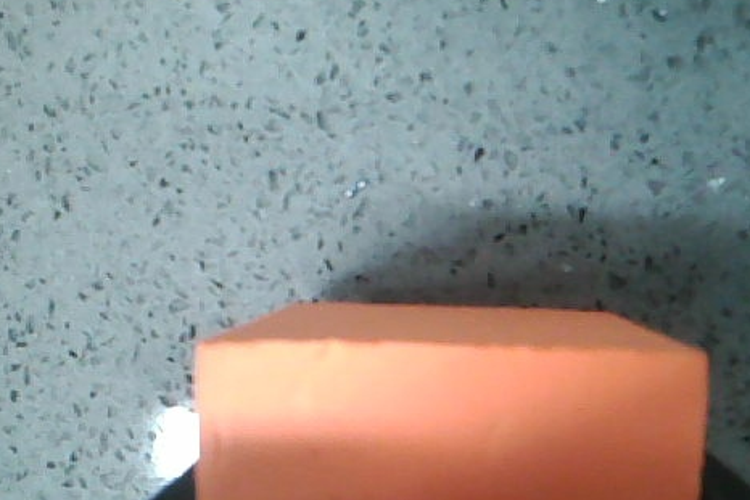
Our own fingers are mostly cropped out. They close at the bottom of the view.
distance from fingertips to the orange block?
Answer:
2.7 cm.
